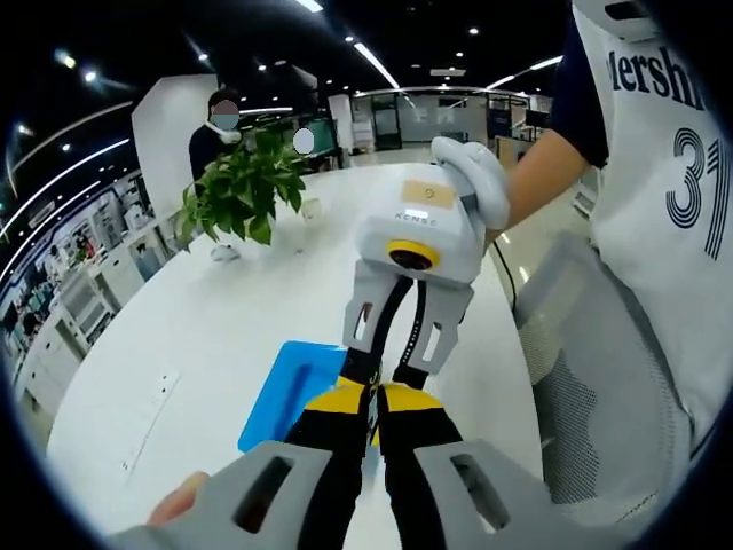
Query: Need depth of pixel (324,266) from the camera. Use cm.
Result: 56.1 cm.
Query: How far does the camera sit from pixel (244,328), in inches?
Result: 16.4 in.
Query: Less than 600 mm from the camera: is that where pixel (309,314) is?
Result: Yes.
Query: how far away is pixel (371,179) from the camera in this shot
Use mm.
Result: 1240 mm.
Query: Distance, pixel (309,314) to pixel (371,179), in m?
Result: 1.010 m.
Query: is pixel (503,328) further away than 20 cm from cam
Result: Yes.
